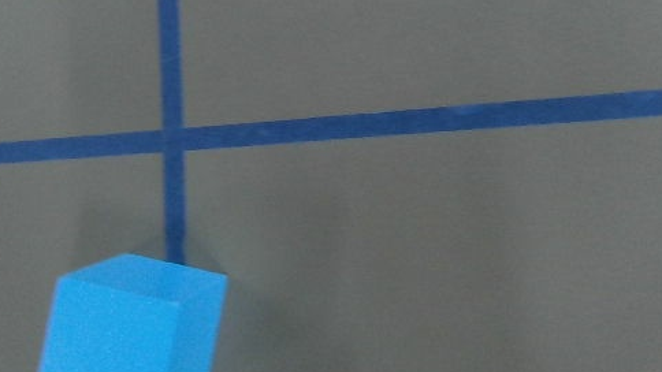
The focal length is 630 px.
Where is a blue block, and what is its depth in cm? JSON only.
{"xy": [133, 324], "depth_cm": 22.2}
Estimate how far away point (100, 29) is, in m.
0.290
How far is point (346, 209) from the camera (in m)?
0.261
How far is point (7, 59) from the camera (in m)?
0.300
